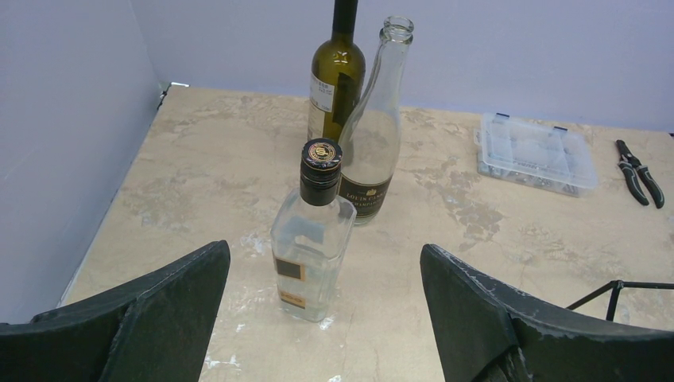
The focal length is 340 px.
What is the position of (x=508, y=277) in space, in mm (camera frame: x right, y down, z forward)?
(250, 127, 511)

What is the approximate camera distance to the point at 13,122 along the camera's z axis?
378 millimetres

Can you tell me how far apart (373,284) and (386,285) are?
0.76 inches

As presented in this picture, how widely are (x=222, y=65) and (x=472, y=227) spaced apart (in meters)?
0.55

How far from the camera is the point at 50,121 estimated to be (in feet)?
1.40

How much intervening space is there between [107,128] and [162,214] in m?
0.17

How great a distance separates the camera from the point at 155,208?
51.4 cm

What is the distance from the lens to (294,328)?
0.43 meters

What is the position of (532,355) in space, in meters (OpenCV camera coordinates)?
(0.035, 0.030, 0.063)

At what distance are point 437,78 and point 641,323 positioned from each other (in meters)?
0.52

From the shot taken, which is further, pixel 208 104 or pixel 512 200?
pixel 208 104

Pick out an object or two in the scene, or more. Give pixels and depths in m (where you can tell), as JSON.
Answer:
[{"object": "square bottle", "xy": [311, 255], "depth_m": 0.298}, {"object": "green bottle", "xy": [336, 75], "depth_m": 0.450}, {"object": "tall clear bottle", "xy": [374, 136]}]

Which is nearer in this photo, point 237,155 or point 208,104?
point 237,155

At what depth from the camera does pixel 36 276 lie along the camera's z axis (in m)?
0.42

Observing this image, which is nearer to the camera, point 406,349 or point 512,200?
point 406,349

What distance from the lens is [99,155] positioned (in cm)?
52.5

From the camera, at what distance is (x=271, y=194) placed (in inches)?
21.77

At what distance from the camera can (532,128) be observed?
2.213 ft
